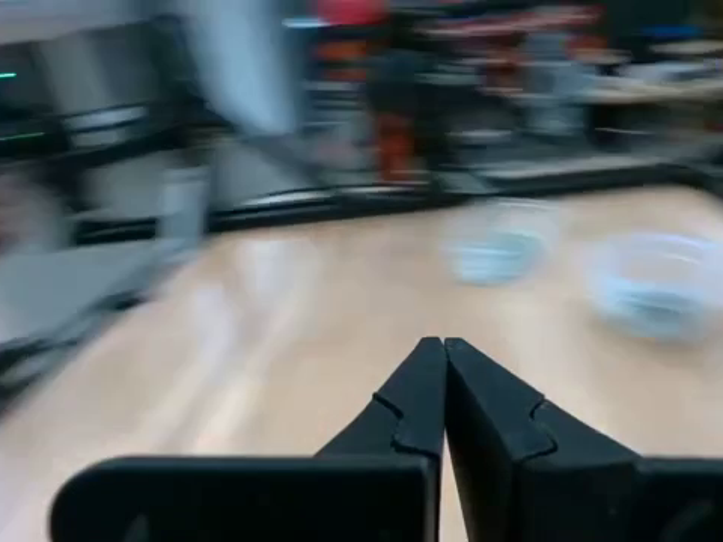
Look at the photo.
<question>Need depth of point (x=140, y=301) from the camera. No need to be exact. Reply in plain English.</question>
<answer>It's roughly 592 millimetres from the lens.</answer>
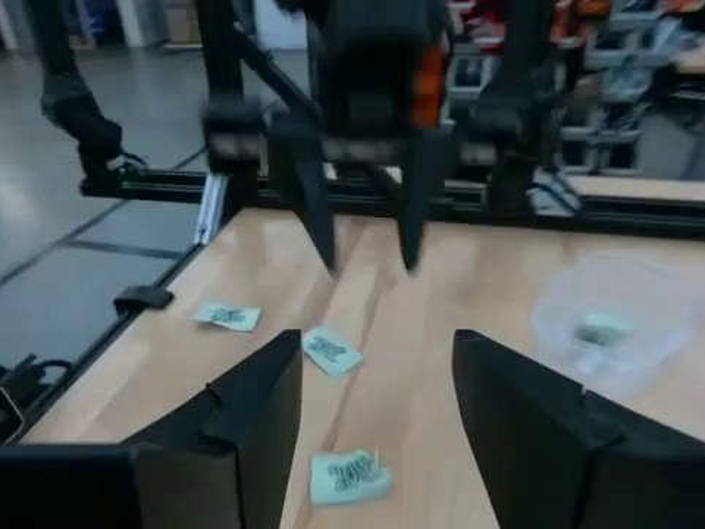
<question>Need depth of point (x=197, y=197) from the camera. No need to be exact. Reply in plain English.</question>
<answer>It's roughly 691 millimetres from the lens.</answer>
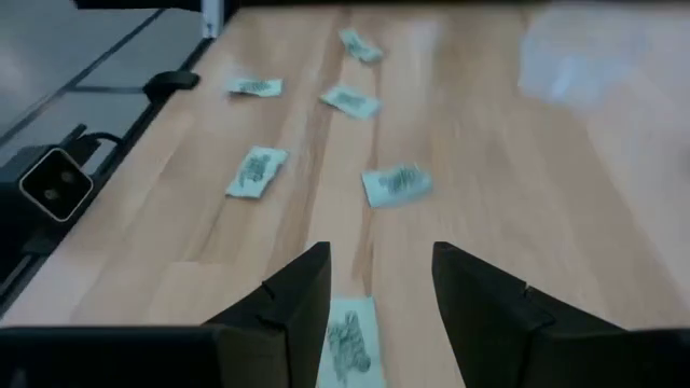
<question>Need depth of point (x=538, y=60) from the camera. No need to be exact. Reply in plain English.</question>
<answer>It's roughly 397 millimetres from the lens.</answer>
